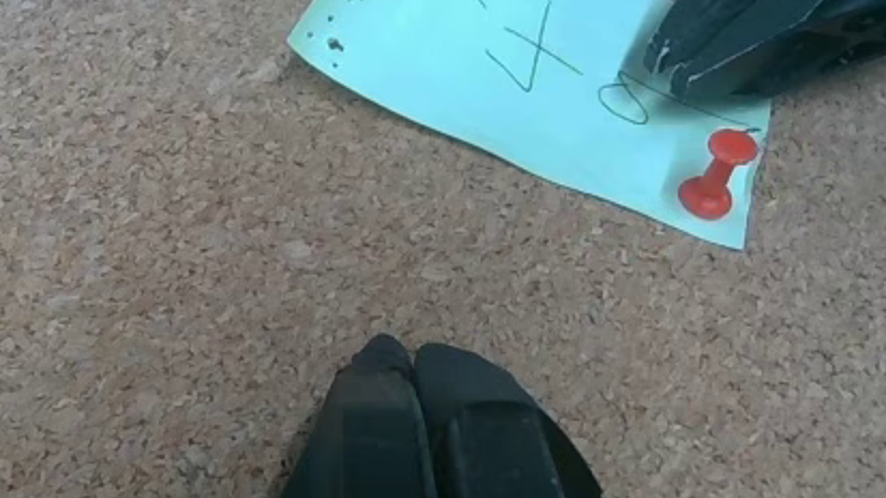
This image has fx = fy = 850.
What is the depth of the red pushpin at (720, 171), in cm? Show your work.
Real size ≈ 1.4 cm
Opposite edges: (695, 215), (745, 132)
Apparent size = √((745 − 695)² + (215 − 132)²) = 97 px
Distance from the camera = focal length × real size ÷ apparent size = 850 × 1.4 ÷ 97 = 12.3 cm
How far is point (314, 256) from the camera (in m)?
0.117
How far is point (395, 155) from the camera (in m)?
0.129
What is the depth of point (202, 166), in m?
0.124
